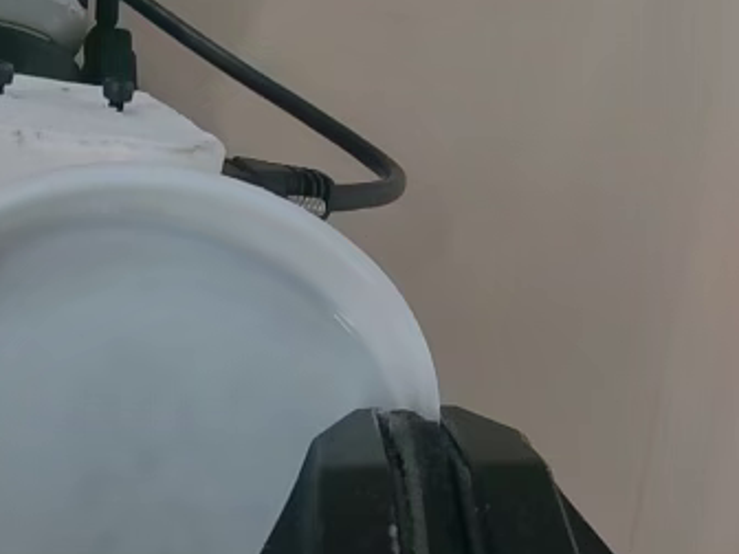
Question: Which of the surface at <484, 550> and the lid at <47, 508> is at the front, depth-wise? Reply in plain English.
Answer: Between the surface at <484, 550> and the lid at <47, 508>, the lens is nearest to the surface at <484, 550>.

Question: Can you tell how far the surface at <53, 449> is from the camera? Reply in plain English.
Answer: Looking through the camera, the surface at <53, 449> is about 9.6 cm away.

Question: What's the camera depth reading for the surface at <265, 335>? Reply in plain English.
Answer: From the viewpoint of this photo, the surface at <265, 335> is 10.5 cm away.

